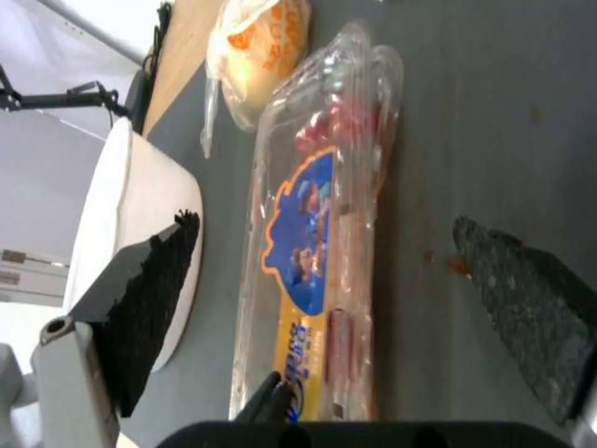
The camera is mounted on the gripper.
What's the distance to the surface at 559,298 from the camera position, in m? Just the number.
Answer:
0.074
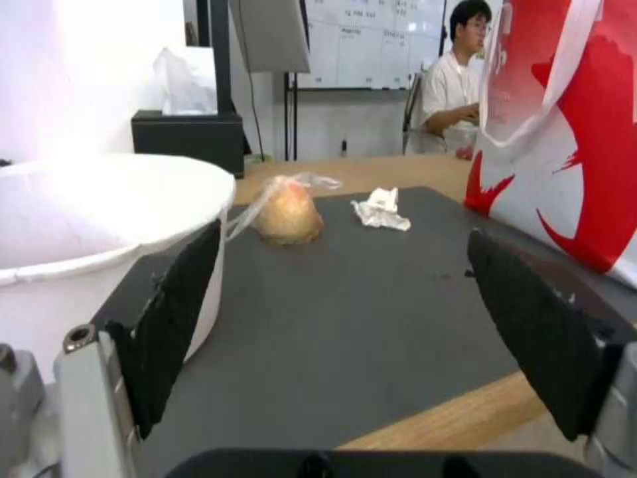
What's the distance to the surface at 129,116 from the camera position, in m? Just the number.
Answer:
0.678
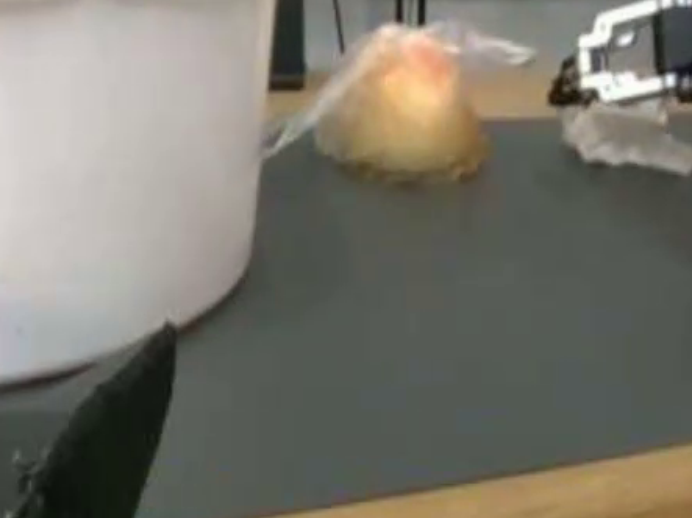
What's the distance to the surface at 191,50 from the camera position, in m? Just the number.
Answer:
0.236
